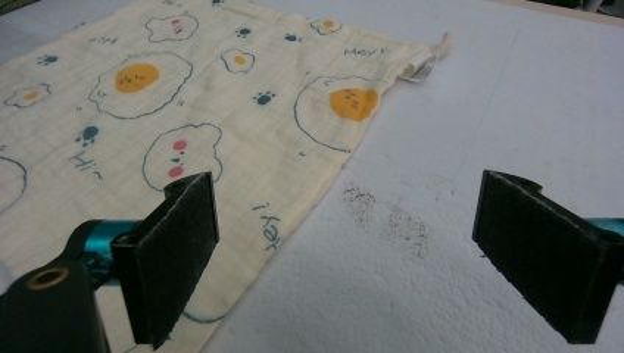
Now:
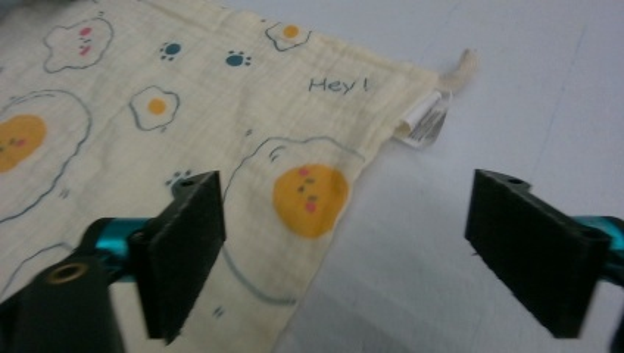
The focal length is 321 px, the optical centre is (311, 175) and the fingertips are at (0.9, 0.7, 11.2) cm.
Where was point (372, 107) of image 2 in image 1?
[388, 60]
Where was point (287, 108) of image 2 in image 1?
[331, 62]
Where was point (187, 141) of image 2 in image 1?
[265, 78]
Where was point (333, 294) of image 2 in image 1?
[374, 147]
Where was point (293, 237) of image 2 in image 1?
[345, 120]
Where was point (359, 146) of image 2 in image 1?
[383, 77]
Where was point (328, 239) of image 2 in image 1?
[368, 120]
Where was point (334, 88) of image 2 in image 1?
[362, 53]
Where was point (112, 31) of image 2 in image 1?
[197, 21]
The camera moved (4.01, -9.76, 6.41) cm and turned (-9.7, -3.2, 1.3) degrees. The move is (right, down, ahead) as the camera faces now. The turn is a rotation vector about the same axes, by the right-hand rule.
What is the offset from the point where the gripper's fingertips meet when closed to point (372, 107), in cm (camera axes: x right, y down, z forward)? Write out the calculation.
Match in image 1: (388, 60)
Lens distortion: small
Corrected for the turn = (388, 60) rotated by (9.7, 3.2, -1.3) degrees = (411, -11)
Parallax in y = -11 - 107 = -118 px
Pixels from centre = -11 - 175 = -186 px
Depth = (focal length * move down - pixels from centre * move ahead) / parallax = (321 * (-9.76) - (-186) * 6.41) / (-118) = (-3132.96 - (-1192.26)) / (-118) = -1940.7 / (-118) = 16.4 cm
Right of the camera = (x - centre x) * depth / focal length = (372 - 311) * 16.4 / 321 = 3.1 cm
Down from the camera = (y - centre y) * depth / focal length = (107 - 175) * 16.4 / 321 = -3.5 cm
Offset = (right, down, depth) - fingertips = (3.1, -3.5, 16.4) - (0.9, 0.7, 11.2) = (2.2, -4.2, 5.2) cm
Is that point where the fingertips would close? no
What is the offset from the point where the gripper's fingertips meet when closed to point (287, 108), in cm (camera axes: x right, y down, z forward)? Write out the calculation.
Match in image 1: (331, 62)
Lens distortion: small
Corrected for the turn = (331, 62) rotated by (9.7, 3.2, -1.3) degrees = (348, -5)
Parallax in y = -5 - 108 = -113 px
Pixels from centre = -5 - 175 = -180 px
Depth = (focal length * move down - pixels from centre * move ahead) / parallax = (321 * (-9.76) - (-180) * 6.41) / (-113) = (-3132.96 - (-1153.8)) / (-113) = -1979.16 / (-113) = 17.5 cm
Right of the camera = (x - centre x) * depth / focal length = (287 - 311) * 17.5 / 321 = -1.3 cm
Down from the camera = (y - centre y) * depth / focal length = (108 - 175) * 17.5 / 321 = -3.7 cm
Offset = (right, down, depth) - fingertips = (-1.3, -3.7, 17.5) - (0.9, 0.7, 11.2) = (-2.2, -4.4, 6.3) cm
Is that point where the fingertips would close? no
